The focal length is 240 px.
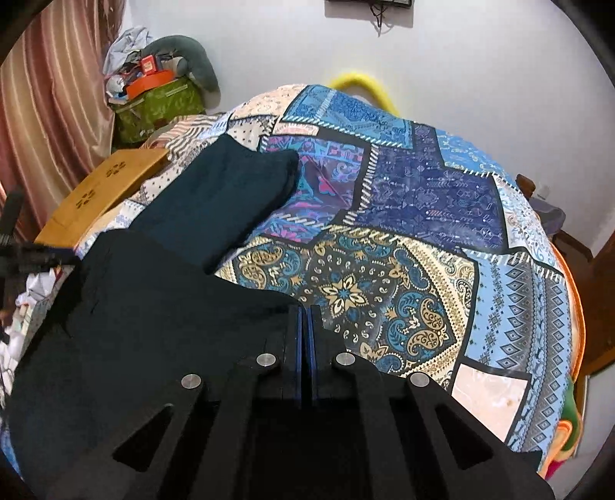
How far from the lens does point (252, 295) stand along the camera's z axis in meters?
0.173

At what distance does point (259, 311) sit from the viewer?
0.162 m

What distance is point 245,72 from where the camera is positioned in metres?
1.062

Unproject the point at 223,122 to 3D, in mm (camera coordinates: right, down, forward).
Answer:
(-175, -301, 461)

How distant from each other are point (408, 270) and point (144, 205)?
443 mm

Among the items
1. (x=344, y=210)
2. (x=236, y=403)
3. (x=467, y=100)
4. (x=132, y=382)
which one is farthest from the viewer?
(x=467, y=100)

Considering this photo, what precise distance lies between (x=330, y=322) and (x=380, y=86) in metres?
1.221

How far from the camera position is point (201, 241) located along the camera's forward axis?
9.69 inches

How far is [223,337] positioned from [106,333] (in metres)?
0.141

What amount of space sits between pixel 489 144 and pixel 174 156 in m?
1.464

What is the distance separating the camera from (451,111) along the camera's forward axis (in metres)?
0.855

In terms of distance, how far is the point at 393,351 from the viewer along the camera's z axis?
0.163 m

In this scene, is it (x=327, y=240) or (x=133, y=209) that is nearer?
(x=327, y=240)

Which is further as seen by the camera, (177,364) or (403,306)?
(403,306)

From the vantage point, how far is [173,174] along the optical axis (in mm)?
402

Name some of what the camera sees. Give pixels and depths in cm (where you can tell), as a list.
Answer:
- green bag [158, 104]: 95.0 cm
- patchwork bed cover [404, 238]: 22.2 cm
- pants [162, 292]

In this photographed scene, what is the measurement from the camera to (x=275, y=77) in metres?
1.055

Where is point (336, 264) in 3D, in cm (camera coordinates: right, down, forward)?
(3.2, 0.8, 20.5)
